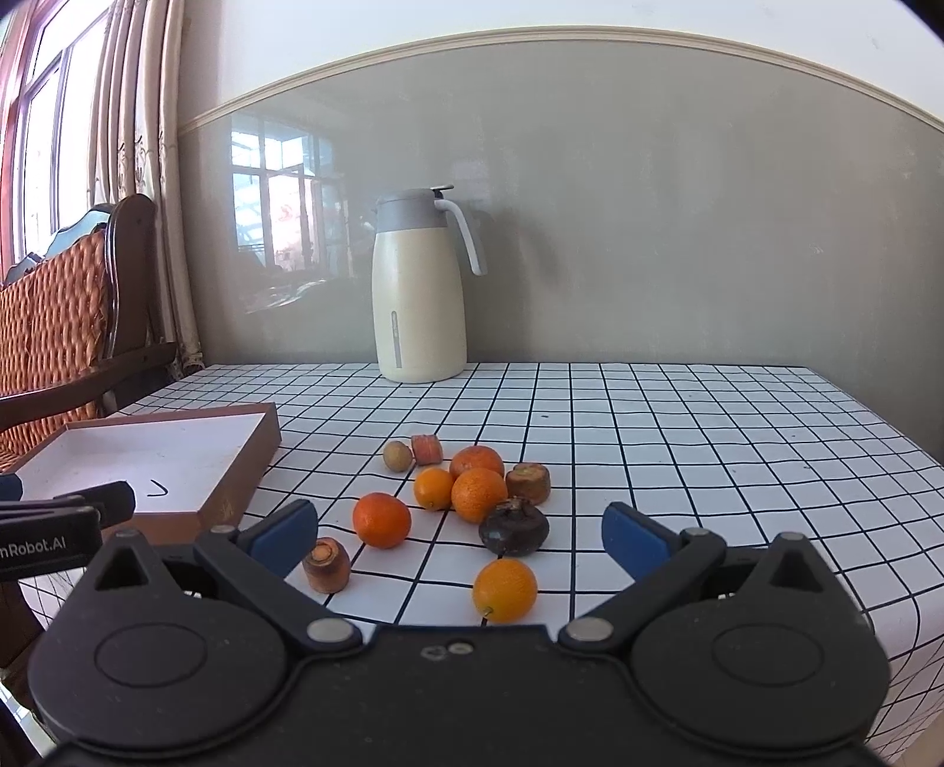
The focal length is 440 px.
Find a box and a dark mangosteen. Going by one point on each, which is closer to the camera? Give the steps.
Box: at (236, 478), depth ≈ 32.8 cm
Dark mangosteen: at (515, 527), depth ≈ 27.1 cm
Depths: 27.1 < 32.8
Closer to the camera: dark mangosteen
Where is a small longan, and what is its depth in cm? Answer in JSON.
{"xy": [396, 456], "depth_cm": 38.6}
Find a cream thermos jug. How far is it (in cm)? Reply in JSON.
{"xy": [419, 295], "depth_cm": 59.0}
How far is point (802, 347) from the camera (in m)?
0.602
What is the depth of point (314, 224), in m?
0.730
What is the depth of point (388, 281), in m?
0.593
